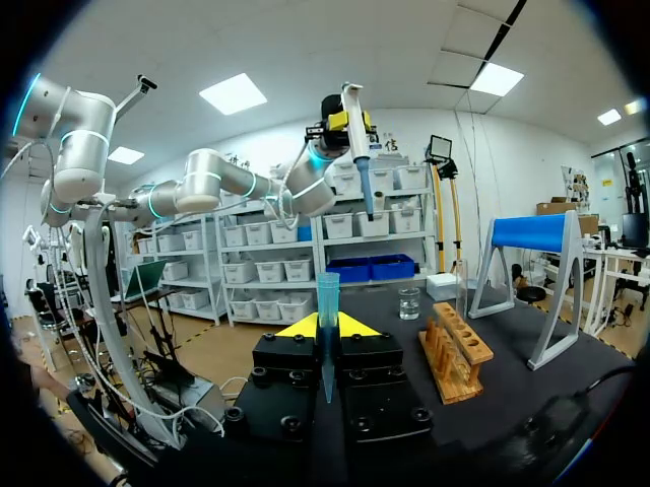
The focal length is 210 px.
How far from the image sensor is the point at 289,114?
2488mm

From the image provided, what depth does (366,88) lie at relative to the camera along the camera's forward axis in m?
2.026

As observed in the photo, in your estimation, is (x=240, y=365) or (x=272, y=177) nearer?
(x=240, y=365)

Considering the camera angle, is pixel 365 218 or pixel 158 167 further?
pixel 158 167

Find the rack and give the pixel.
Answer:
[457, 350]

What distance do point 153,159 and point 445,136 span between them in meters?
4.787

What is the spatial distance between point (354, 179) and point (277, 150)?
1265 millimetres

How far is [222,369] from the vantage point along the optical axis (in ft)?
4.445

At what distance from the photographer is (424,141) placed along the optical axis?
7.858 ft

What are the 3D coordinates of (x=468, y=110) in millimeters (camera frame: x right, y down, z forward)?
(2043, -1872, 2226)

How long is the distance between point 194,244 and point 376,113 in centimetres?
290.0

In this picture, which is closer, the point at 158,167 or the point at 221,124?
the point at 221,124

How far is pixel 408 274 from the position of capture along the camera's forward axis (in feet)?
6.298

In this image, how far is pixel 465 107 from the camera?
2.159 m

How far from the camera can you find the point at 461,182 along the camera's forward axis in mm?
2331

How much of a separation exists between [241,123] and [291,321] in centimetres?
264.0

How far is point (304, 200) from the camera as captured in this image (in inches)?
22.46

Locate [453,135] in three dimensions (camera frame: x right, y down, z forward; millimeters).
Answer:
(1694, -1396, 2325)
